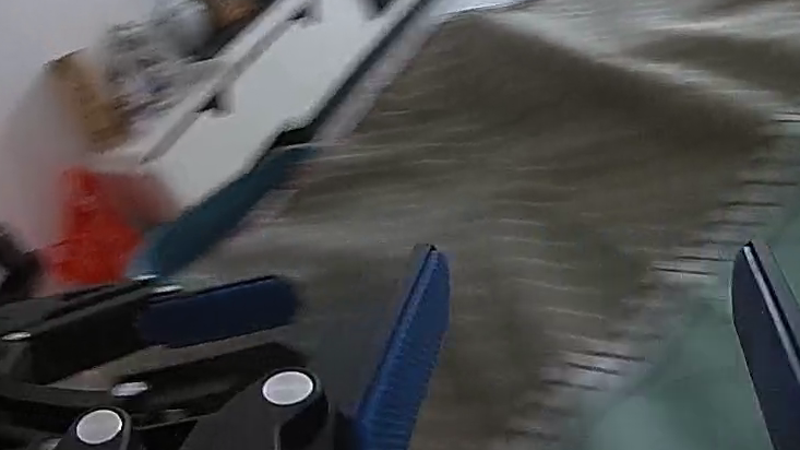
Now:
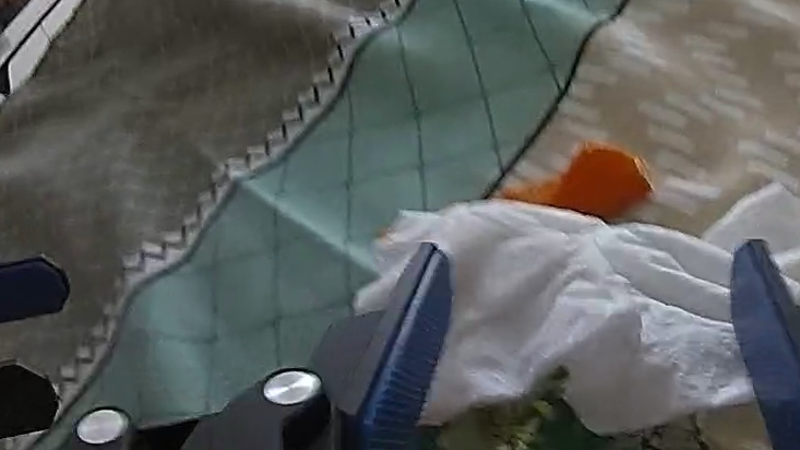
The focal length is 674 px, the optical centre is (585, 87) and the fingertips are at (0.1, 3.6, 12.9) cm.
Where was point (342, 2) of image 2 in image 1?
[754, 92]
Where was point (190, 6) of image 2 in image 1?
[560, 77]
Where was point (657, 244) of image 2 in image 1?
out of view
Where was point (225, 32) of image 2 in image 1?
[613, 111]
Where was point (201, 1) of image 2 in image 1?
[575, 74]
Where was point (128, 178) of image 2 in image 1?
[525, 272]
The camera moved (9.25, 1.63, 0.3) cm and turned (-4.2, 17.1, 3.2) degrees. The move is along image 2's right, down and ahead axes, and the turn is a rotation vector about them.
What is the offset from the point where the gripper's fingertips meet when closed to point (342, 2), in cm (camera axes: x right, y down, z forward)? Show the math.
In image 1: (754, 92)
Lens distortion: too large to triangulate
Estimated depth ≈ 27.5 cm
Right of the camera ≈ -10.5 cm
Down from the camera ≈ -3.6 cm
From the fingertips = (right, down, depth) − fingertips = (-10.5, -3.6, 27.5) − (0.1, 3.6, 12.9) = (-10.6, -7.2, 14.6) cm
Between the fingers? no
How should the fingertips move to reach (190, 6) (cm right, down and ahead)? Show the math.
In image 1: (560, 77)
Lens distortion: too large to triangulate
Estimated depth ≈ 28.6 cm
Right of the camera ≈ -19.3 cm
Down from the camera ≈ -4.0 cm
From the fingertips = (right, down, depth) − fingertips = (-19.3, -4.0, 28.6) − (0.1, 3.6, 12.9) = (-19.4, -7.6, 15.7) cm
Between the fingers? no
